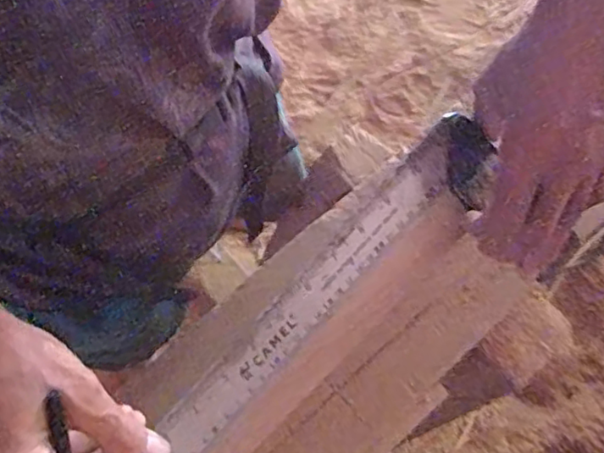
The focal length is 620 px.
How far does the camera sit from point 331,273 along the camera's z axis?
0.393 meters

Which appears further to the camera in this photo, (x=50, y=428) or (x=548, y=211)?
(x=548, y=211)

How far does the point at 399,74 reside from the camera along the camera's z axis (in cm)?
134.3

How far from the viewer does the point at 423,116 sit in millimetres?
1331

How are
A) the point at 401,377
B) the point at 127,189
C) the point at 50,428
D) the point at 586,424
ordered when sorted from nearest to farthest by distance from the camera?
1. the point at 50,428
2. the point at 127,189
3. the point at 401,377
4. the point at 586,424

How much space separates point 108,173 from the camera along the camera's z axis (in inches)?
13.53

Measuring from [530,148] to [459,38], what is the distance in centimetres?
106.4

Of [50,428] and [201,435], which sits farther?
[201,435]

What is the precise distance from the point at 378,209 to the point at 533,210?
0.090 metres

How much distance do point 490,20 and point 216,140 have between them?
1.136 meters

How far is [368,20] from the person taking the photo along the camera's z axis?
1364 mm

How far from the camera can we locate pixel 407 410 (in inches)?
19.11

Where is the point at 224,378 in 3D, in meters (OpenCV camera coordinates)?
(-0.048, 0.090, 0.377)

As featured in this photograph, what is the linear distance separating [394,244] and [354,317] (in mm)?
53

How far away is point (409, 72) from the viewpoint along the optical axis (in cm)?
134.1

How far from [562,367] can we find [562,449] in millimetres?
130

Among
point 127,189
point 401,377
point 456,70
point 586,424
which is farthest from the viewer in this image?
point 456,70

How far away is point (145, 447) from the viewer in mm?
353

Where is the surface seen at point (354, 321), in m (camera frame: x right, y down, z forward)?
(0.031, 0.059, 0.406)

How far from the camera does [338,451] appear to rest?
1.561 feet

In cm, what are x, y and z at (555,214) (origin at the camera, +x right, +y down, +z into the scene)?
(14.5, -0.9, 38.2)

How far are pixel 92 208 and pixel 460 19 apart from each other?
1.188 m

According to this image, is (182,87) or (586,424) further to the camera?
(586,424)
